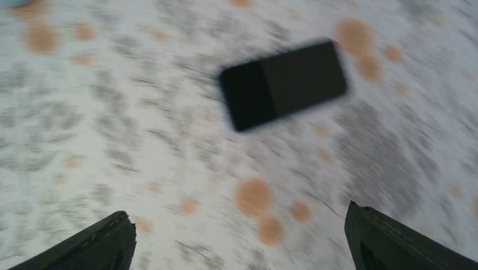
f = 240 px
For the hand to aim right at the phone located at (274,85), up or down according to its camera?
up
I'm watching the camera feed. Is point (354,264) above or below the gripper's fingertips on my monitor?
below
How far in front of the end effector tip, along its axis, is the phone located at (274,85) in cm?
18.4 centimeters
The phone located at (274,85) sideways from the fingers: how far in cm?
right 3.0 centimeters
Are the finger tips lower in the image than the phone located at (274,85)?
yes
